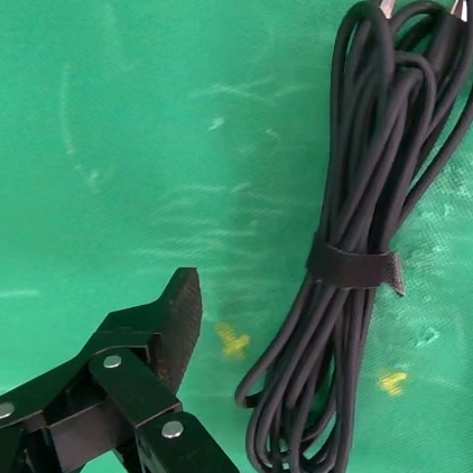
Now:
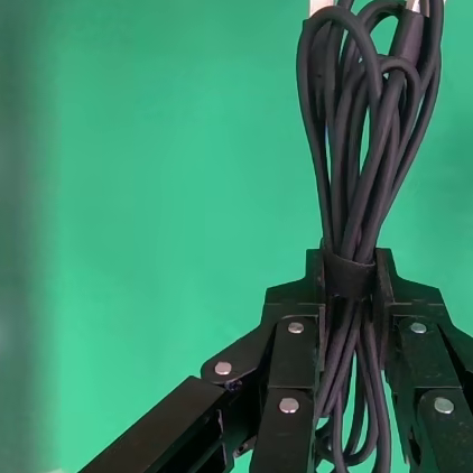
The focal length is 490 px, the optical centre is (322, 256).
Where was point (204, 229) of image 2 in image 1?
out of view
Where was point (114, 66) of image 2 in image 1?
out of view
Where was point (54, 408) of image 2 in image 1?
out of view
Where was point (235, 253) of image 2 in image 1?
out of view
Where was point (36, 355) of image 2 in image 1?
out of view
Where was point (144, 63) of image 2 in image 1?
out of view
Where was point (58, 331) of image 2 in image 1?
out of view
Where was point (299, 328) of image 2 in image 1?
on the gripper
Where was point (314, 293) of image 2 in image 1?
on the gripper
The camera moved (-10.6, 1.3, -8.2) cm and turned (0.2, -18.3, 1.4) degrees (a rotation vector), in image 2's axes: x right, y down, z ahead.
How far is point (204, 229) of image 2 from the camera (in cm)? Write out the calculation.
Match in image 1: out of view, so can't triangulate
Depth by eye ≈ 29.0 cm
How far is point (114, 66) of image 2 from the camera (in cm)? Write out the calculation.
Match in image 1: out of view, so can't triangulate
Depth by eye ≈ 27.8 cm
